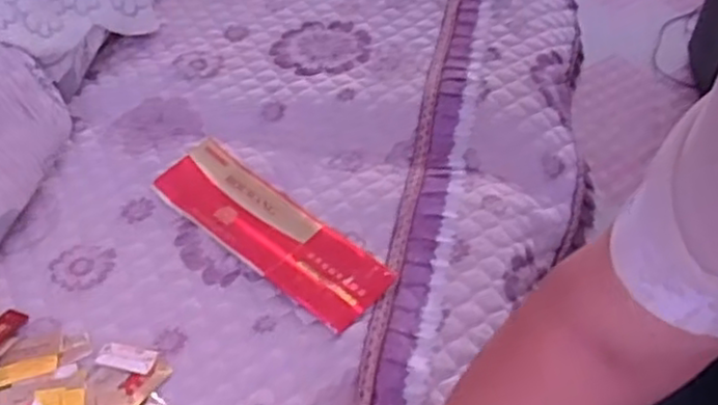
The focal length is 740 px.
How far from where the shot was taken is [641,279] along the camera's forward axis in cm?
34.9

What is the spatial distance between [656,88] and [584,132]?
0.630 ft

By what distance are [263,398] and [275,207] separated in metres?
0.218

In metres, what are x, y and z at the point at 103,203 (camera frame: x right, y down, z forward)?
(-0.279, 0.001, 0.810)

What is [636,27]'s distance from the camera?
1701 mm

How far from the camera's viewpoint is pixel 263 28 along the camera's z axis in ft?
3.365

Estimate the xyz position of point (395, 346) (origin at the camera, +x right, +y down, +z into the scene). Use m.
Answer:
(0.033, 0.129, 0.669)

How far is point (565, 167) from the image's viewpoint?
871mm

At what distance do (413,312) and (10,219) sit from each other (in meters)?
0.416

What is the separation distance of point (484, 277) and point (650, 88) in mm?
998

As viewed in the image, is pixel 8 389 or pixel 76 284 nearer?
pixel 8 389

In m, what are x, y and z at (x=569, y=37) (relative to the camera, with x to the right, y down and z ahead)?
(0.287, -0.225, 1.014)

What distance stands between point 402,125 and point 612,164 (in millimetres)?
717

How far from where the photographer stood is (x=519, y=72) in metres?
0.925

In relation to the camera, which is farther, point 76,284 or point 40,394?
point 76,284

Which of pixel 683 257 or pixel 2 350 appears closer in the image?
pixel 683 257

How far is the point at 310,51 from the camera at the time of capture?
98.0 centimetres

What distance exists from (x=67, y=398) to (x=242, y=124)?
0.384m

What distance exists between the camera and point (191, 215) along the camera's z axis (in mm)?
785

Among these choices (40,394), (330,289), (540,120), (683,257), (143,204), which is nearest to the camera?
(683,257)

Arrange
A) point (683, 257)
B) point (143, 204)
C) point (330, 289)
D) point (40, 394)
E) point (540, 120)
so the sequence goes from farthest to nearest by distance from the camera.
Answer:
1. point (540, 120)
2. point (143, 204)
3. point (330, 289)
4. point (40, 394)
5. point (683, 257)

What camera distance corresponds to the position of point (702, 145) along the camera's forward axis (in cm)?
33.7

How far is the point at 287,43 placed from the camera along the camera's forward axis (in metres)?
0.998
